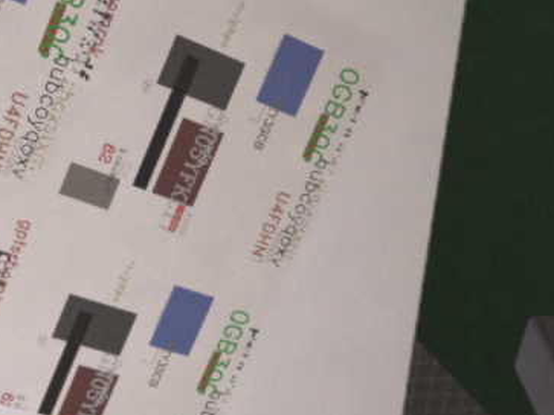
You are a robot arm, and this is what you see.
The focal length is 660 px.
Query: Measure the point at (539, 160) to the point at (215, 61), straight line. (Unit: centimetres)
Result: about 52.8 cm
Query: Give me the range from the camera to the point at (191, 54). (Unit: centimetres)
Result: about 26.3 cm
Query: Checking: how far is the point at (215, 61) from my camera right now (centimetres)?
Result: about 26.7 cm
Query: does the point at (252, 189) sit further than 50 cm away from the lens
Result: no
